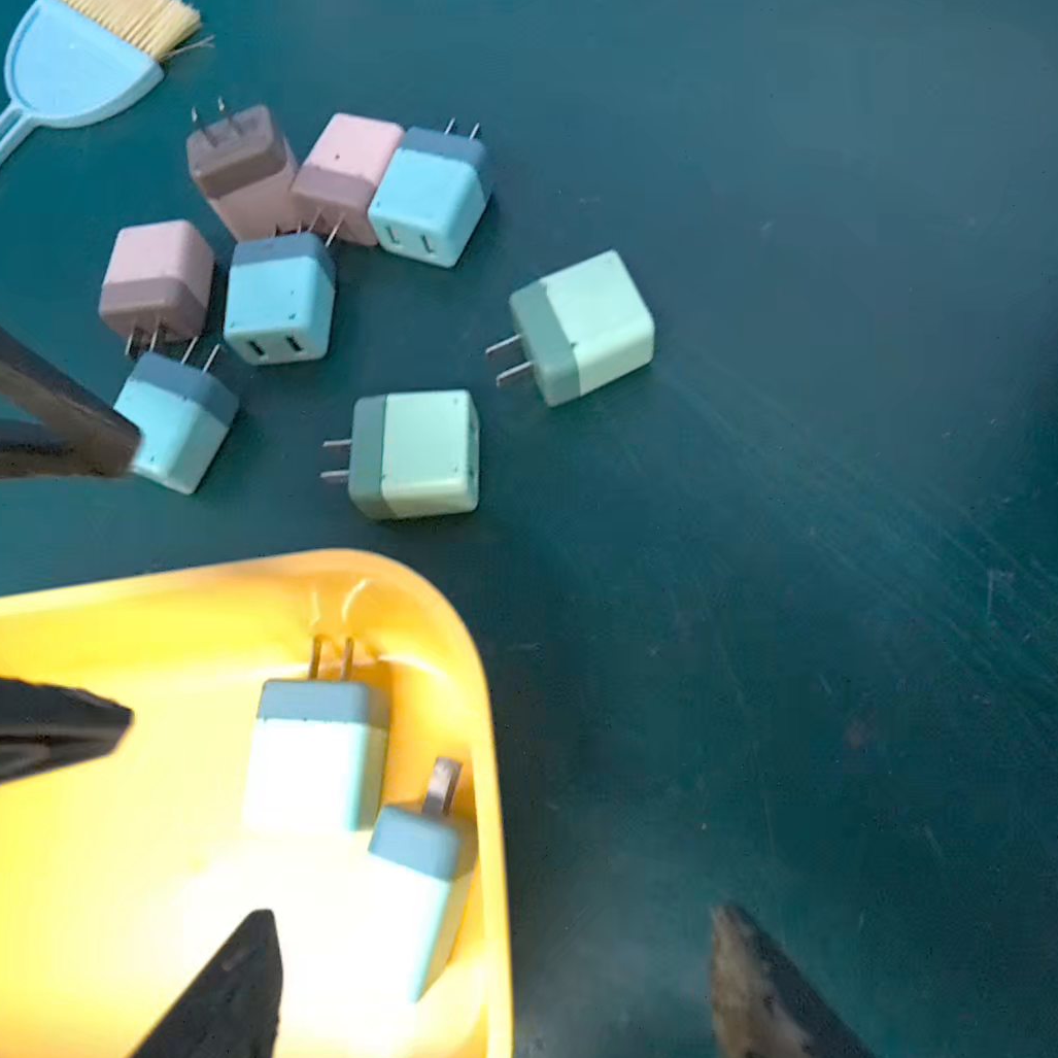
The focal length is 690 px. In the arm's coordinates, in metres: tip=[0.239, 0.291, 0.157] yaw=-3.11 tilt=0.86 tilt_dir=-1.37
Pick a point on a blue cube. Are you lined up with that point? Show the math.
Blue cube: pixel (284, 272)
Going straight down, the gripper lands at: (566, 908)
Gap right in the picture ~ -0.110 m
Gap up in the picture ~ 0.233 m
Picture right, in the arm's axes = (cos(yaw), sin(yaw)) = (cos(-3.11), sin(-3.11)) = (-1.000, -0.032)
Picture up, in the arm's axes = (-sin(yaw), cos(yaw)) = (0.032, -1.000)
Move = gap right * picture right + gap up * picture up = -0.110 * (-1.000, -0.032) + 0.233 * (0.032, -1.000) = (0.117, -0.229) m
Goal = tip + move = (0.239, 0.291) + (0.117, -0.229) = (0.356, 0.062) m
Length of the move = sqrt(0.117**2 + (-0.229)**2) = 0.257 m
Lined up (within 0.02 m)? 0.257 >= 0.02, so no
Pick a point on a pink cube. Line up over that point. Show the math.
Pink cube: pixel (352, 151)
Going straight down, the gripper lands at: (566, 908)
Gap right in the picture ~ -0.083 m
Gap up in the picture ~ 0.290 m
Picture right, in the arm's axes = (cos(yaw), sin(yaw)) = (cos(-3.11), sin(-3.11)) = (-1.000, -0.032)
Picture up, in the arm's axes = (-sin(yaw), cos(yaw)) = (0.032, -1.000)
Move = gap right * picture right + gap up * picture up = -0.083 * (-1.000, -0.032) + 0.290 * (0.032, -1.000) = (0.092, -0.287) m
Goal = tip + move = (0.239, 0.291) + (0.092, -0.287) = (0.331, 0.004) m
Length of the move = sqrt(0.092**2 + (-0.287)**2) = 0.301 m
Lined up before the move (within 0.02 m)? 0.301 >= 0.02, so no
